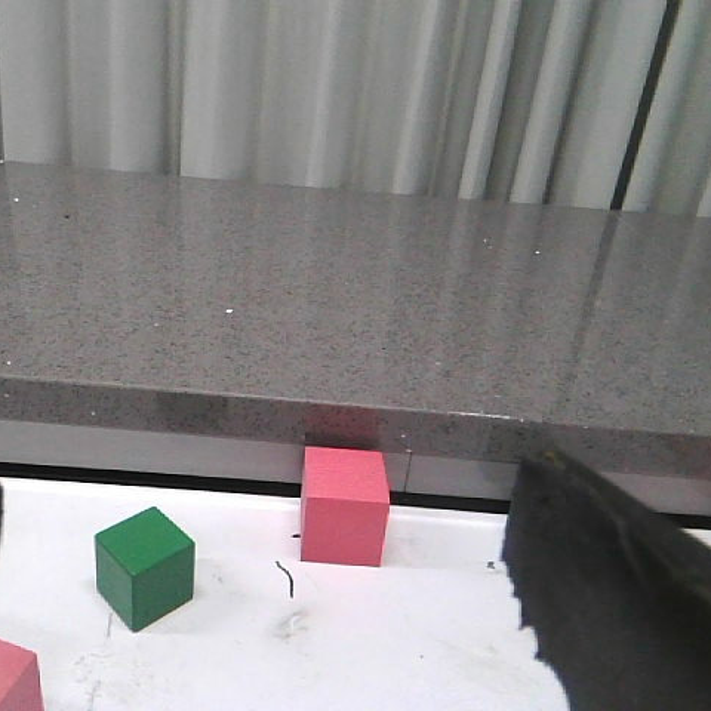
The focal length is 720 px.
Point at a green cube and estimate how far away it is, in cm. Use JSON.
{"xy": [142, 554], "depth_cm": 46.3}
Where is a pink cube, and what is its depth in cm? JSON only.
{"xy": [344, 480], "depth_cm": 52.7}
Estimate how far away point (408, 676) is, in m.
0.45
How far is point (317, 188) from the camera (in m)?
1.11
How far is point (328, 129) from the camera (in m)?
1.09
